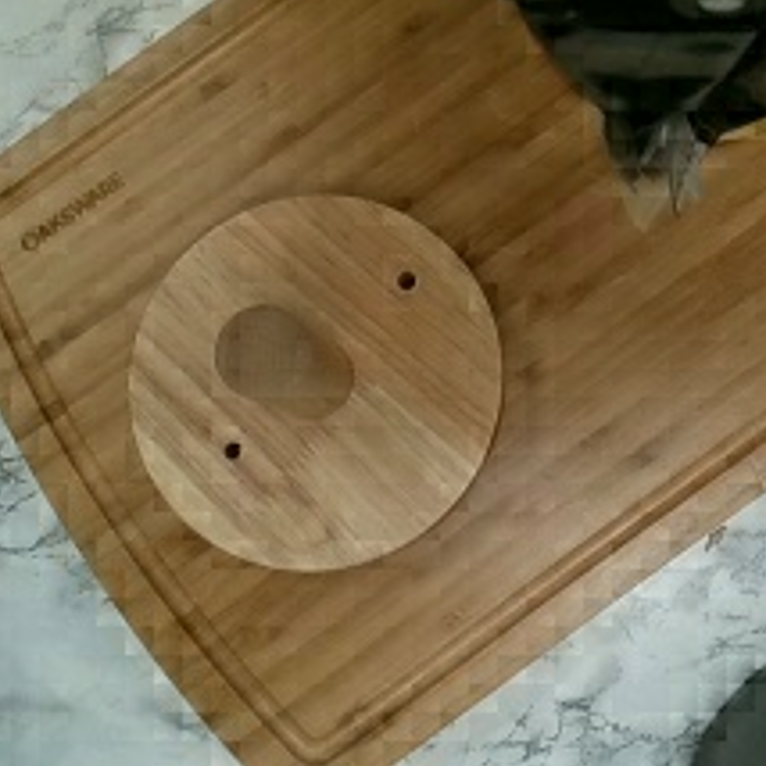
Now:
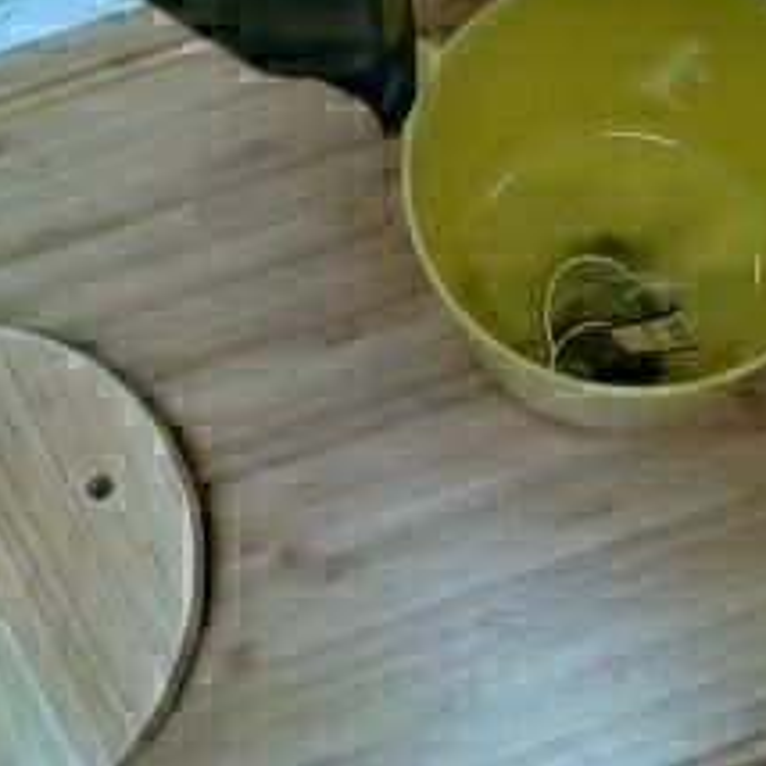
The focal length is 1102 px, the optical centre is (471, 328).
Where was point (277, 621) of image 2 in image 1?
[549, 341]
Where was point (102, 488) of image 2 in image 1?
[408, 281]
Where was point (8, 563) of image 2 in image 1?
[363, 348]
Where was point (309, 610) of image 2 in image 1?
[568, 327]
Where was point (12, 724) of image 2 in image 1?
[407, 448]
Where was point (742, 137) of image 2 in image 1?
out of view
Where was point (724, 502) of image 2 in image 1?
out of view
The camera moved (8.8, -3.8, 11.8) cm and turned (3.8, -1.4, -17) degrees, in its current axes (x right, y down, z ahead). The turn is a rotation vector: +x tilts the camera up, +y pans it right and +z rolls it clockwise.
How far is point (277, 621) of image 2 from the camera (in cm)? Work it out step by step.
Same point in image 1: (549, 341)
Lens distortion: small
Without the rotation = (549, 341) rotated by (-3.8, 1.4, 17) degrees = (558, 440)
Parallax in x = 558 - 277 = 281 px
Pixels from centre = 558 - 471 = 87 px
Depth = (focal length · move right - pixels from centre · move ahead) / parallax = (1102 · 8.8 - 87 · 11.8) / 281 = (9697.6 - 1026.6) / 281 = 8671 / 281 = 30.9 cm
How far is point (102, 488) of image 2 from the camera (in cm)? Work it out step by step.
Same point in image 1: (408, 281)
Lens distortion: small
Without the rotation = (408, 281) rotated by (-3.8, 1.4, 17) degrees = (440, 341)
Parallax in x = 440 - 102 = 338 px
Pixels from centre = 440 - 471 = -31 px
Depth = (focal length · move right - pixels from centre · move ahead) / parallax = (1102 · 8.8 - (-31) · 11.8) / 338 = (9697.6 - (-365.8)) / 338 = 10063.4 / 338 = 29.8 cm
